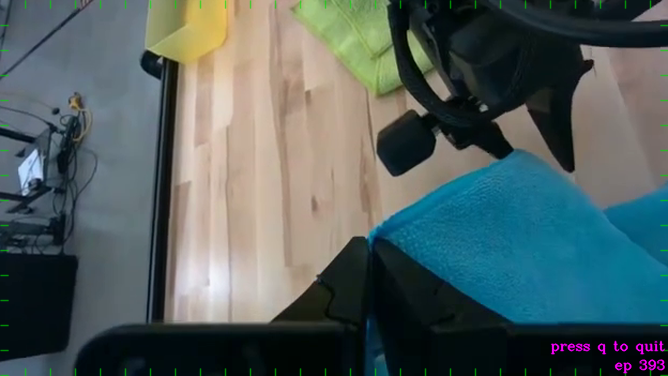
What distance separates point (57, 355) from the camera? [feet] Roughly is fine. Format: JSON {"result_ft": 7}
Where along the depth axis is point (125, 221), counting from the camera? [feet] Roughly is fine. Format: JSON {"result_ft": 7}
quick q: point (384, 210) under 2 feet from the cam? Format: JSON {"result": true}
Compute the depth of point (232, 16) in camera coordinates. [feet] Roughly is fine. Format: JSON {"result_ft": 2}
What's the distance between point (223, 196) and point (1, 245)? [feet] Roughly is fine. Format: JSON {"result_ft": 9}
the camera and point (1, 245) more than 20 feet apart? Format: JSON {"result": false}
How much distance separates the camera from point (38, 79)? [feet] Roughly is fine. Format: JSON {"result_ft": 11}
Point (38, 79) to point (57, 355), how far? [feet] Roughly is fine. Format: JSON {"result_ft": 8}
